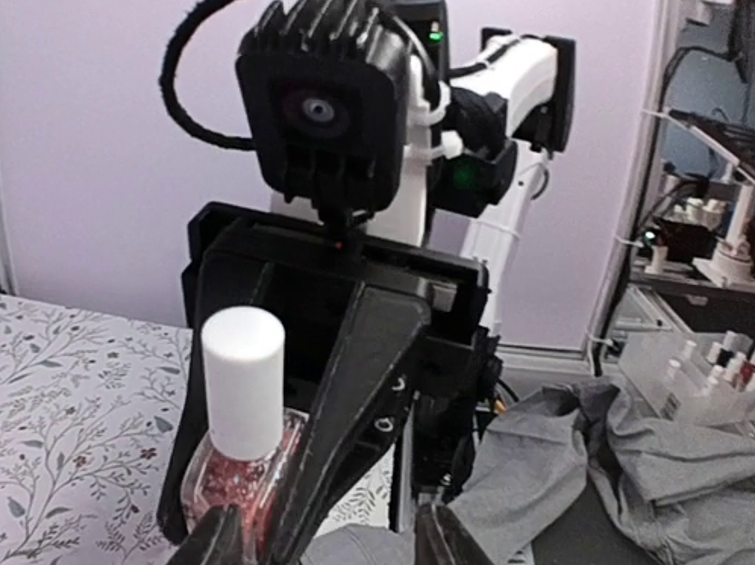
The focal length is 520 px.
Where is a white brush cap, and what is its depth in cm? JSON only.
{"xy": [243, 338], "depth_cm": 9.3}
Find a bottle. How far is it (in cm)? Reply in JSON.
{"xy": [238, 464], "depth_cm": 10.5}
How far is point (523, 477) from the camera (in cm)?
45.2
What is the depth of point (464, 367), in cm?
16.1
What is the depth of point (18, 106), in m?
0.729
